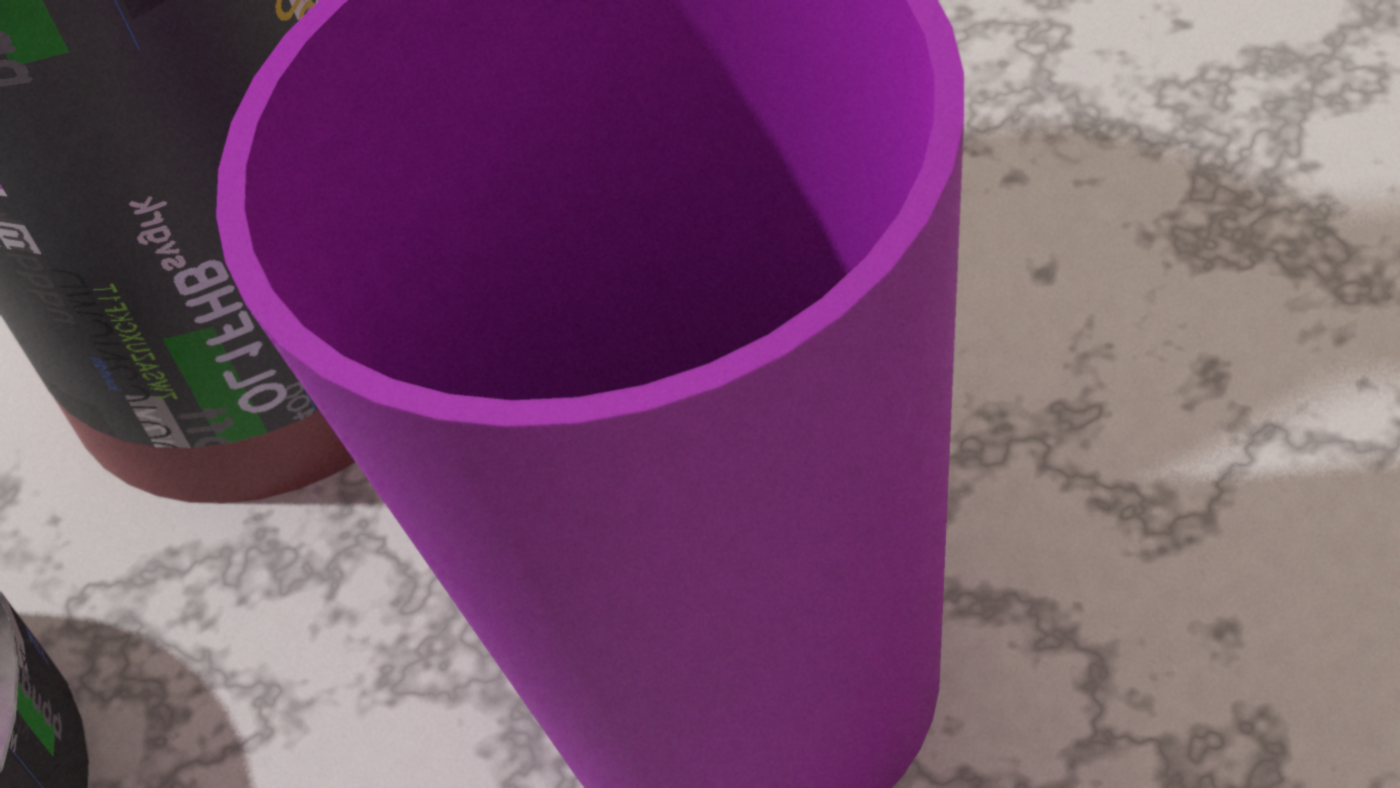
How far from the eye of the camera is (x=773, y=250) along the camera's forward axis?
0.291m

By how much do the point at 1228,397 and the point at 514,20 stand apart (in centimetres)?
13.0

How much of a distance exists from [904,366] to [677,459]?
2.8 centimetres

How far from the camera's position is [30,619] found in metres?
0.349

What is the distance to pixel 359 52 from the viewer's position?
0.842 ft

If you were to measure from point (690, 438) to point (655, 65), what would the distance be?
0.239 feet

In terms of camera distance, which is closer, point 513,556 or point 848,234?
point 513,556

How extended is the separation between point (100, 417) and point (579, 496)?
14.7 centimetres

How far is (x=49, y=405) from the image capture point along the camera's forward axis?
0.376m

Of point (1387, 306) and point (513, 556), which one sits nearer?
point (513, 556)

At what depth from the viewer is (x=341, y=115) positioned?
0.843 feet

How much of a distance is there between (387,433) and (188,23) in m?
0.091

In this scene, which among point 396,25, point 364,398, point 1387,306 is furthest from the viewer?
point 1387,306

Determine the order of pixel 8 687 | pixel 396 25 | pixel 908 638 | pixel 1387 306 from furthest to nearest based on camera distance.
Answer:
1. pixel 1387 306
2. pixel 8 687
3. pixel 908 638
4. pixel 396 25

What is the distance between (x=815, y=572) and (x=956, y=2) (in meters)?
0.179

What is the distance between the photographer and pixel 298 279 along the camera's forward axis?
246 mm

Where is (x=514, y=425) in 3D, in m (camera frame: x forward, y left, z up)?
(0.211, 0.017, -0.003)

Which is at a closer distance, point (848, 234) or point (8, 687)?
point (848, 234)

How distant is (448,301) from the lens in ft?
0.925

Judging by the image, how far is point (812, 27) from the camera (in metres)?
0.259

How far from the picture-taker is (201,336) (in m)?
0.326

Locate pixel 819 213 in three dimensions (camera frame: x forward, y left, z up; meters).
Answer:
(0.281, -0.015, 0.022)

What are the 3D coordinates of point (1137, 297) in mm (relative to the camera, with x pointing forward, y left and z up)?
(352, -68, 15)
